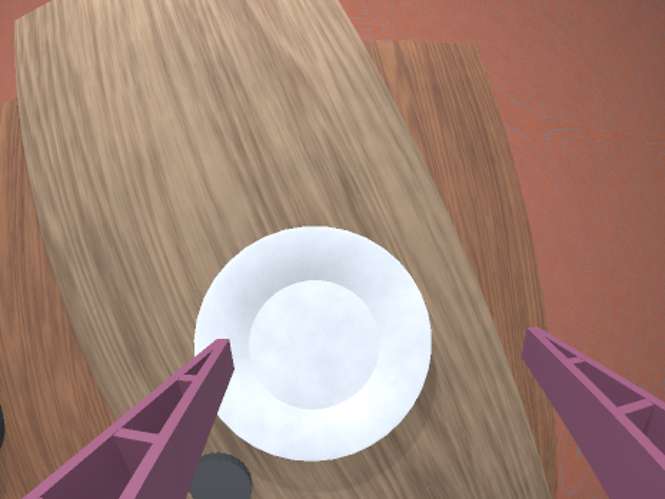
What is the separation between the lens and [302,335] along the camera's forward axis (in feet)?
0.830

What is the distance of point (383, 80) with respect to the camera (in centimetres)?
29.2

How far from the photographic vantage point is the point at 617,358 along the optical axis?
3.747 feet

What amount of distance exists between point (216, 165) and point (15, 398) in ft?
0.801

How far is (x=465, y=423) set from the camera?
274mm

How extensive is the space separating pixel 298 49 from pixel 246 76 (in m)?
0.049

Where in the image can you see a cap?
[220, 483]

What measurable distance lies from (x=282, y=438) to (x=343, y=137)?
218mm

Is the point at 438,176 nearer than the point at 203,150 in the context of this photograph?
No

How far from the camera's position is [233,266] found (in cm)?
23.8

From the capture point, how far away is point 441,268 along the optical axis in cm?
28.2

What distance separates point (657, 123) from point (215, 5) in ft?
6.855

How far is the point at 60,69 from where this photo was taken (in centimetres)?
23.6

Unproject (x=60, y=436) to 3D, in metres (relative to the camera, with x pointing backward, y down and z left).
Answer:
(-0.214, 0.142, 0.206)

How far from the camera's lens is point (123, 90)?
9.71 inches

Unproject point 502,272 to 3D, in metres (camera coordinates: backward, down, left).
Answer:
(-0.296, 0.020, -0.141)

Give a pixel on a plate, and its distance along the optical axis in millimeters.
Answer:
(316,342), 254 millimeters
